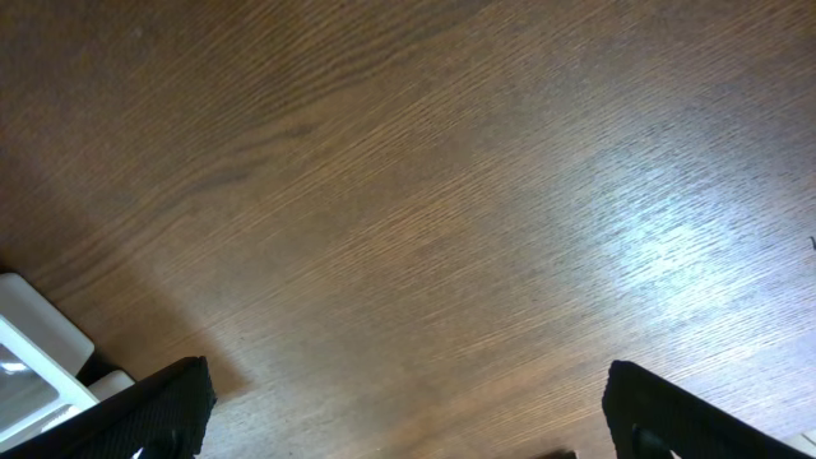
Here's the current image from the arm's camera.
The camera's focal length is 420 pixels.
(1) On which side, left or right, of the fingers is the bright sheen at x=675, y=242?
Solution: Right
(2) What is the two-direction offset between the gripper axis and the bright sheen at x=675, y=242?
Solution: Right: 16.7 centimetres, then down: 4.3 centimetres
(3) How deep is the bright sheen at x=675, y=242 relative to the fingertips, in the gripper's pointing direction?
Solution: 15.8 centimetres
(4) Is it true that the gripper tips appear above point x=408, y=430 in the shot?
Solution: Yes
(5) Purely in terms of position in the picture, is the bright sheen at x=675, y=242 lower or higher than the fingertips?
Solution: Higher
